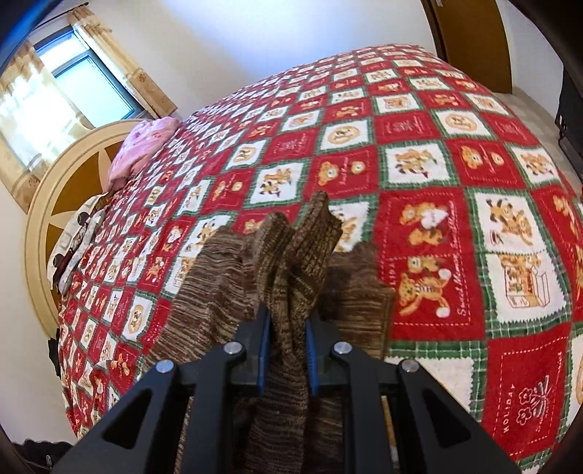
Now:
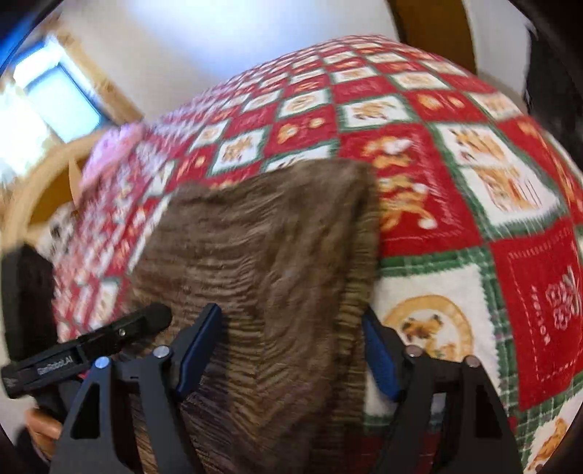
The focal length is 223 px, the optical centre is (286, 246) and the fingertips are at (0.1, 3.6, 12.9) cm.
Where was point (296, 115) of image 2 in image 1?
[337, 151]
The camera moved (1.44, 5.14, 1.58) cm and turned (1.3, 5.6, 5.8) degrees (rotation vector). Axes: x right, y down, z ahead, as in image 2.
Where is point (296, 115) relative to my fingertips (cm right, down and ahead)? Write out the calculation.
In image 1: (337, 151)
Lens distortion: too large to triangulate
Depth by eye ≈ 26.1 cm
Right of the camera ≈ 1.4 cm
Down from the camera ≈ -17.7 cm
From the fingertips = (right, down, depth) - fingertips = (1.4, -17.7, 26.1) - (0.1, 3.6, 12.9) = (1.3, -21.3, 13.2) cm
Between the fingers? no
